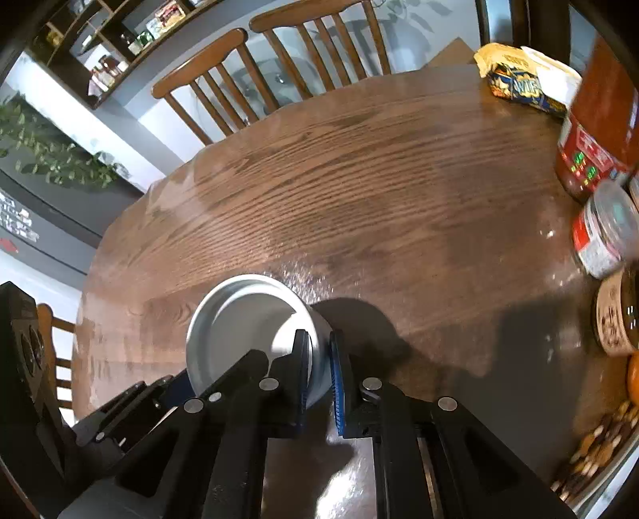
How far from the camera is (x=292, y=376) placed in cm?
8.8

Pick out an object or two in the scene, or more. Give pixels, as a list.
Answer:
- yellow snack bag [515, 80]

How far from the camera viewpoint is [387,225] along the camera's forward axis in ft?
0.565

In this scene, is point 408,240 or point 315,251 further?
point 315,251

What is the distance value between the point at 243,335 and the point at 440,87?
33.3 cm

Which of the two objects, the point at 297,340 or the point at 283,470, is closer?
the point at 297,340

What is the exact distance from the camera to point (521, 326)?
112mm

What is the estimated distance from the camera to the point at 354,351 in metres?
0.150

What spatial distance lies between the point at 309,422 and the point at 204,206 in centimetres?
25.8

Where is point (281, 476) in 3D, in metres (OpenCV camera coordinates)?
(-0.025, 0.146, 0.132)

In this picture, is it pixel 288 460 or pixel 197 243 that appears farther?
pixel 197 243

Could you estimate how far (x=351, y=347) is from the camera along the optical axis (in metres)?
0.152

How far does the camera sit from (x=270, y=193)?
0.231 metres

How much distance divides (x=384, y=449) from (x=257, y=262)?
7.01 inches

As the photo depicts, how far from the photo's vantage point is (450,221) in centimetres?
15.4

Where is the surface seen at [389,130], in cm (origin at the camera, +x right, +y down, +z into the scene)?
(7.1, -14.0, 20.5)

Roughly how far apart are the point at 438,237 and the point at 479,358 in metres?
0.085

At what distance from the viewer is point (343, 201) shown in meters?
0.194
